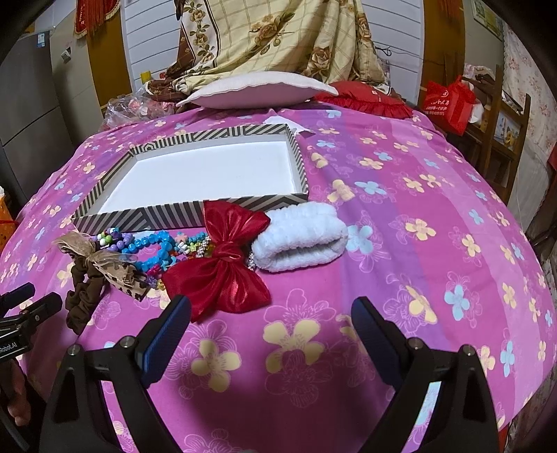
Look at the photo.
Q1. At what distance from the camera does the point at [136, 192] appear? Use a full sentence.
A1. The point at [136, 192] lies at roughly 29.3 centimeters from the camera.

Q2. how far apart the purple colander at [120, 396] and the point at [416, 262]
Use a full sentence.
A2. I don't see a purple colander.

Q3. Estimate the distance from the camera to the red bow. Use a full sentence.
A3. Judging by eye, the red bow is 16.3 centimeters from the camera.

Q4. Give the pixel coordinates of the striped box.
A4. [167, 216]

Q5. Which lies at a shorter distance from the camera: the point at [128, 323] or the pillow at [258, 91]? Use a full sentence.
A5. When the point at [128, 323] and the pillow at [258, 91] are compared by distance to the camera, the closer is the point at [128, 323].

